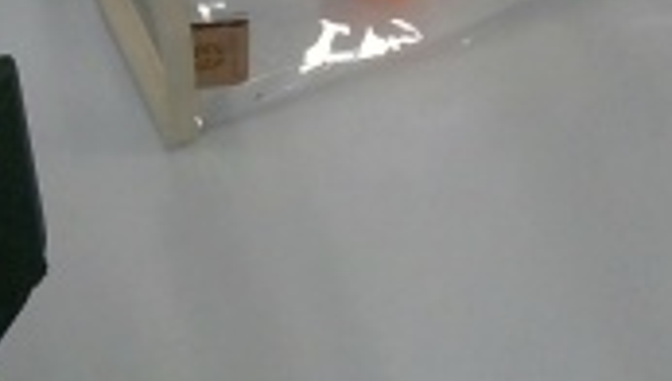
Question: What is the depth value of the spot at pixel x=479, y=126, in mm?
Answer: 293 mm

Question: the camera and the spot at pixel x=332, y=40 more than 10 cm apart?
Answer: yes

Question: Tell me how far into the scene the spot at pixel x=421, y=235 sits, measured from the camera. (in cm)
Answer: 28 cm

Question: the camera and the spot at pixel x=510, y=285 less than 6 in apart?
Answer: no

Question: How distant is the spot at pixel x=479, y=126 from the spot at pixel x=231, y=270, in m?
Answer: 0.10 m

